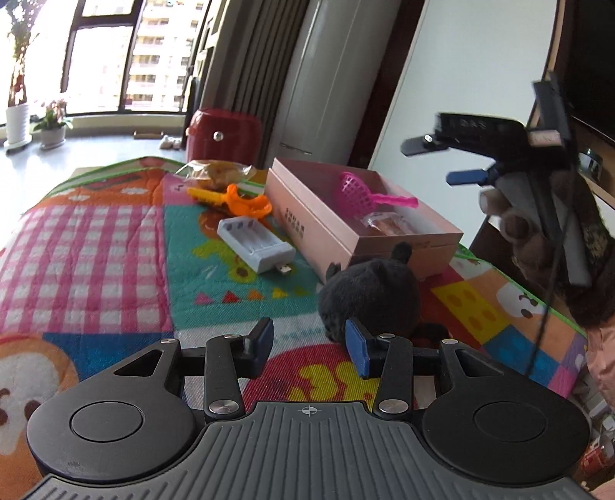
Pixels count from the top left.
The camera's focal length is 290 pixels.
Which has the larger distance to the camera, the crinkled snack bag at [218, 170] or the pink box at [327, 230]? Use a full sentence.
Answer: In terms of distance to the camera, between the crinkled snack bag at [218, 170] and the pink box at [327, 230] the larger belongs to the crinkled snack bag.
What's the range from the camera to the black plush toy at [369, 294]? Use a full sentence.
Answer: The distance from the camera to the black plush toy at [369, 294] is 0.193 metres.
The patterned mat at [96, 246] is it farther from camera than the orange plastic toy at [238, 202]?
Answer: no
